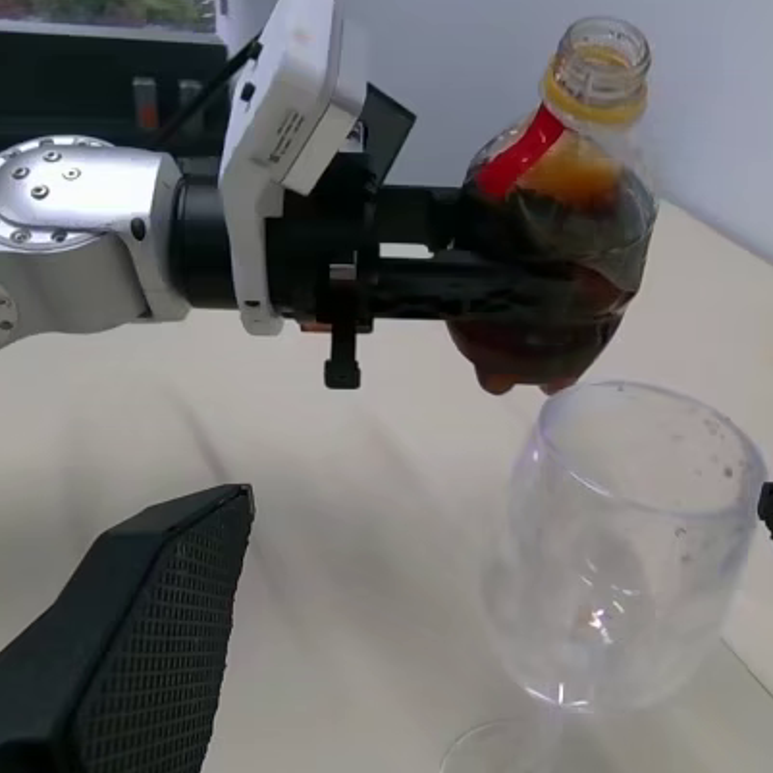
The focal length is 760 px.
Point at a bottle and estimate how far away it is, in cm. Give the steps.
Pixel: (558, 203)
Endpoints: (543, 387), (574, 24)
Size in pixels = sqrt((574 - 543)^2 + (387 - 24)^2) = 364 px
Real size: about 12.3 cm
Depth = focal length * real size / size in pixels = 760 * 12.3 / 364 = 25.7 cm
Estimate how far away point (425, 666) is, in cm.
33.5
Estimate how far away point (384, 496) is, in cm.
42.0
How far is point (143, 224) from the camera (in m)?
0.256
